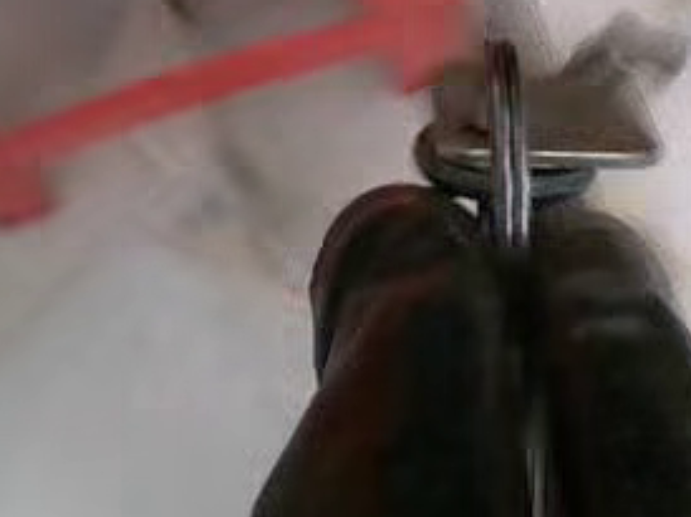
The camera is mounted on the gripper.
### What's the depth to point 480,313?
6.9 cm

### For my depth test, please say which of point 530,218 and point 266,235 is the farther object.
point 266,235

### distance from point 127,192 to point 480,313?
60.4 cm

### Find the depth of point 71,223.
65.4 cm

### Find the distance between point 301,208 and point 59,162.
15.4 cm

### If you stretched a string from point 530,218 straight to point 71,223, how long would it be?
59.5 cm

### Find the distance between point 301,208 and the camera.
64.7 cm

### How far does point 59,162 lie from the point of view of this shot?
65.6 cm

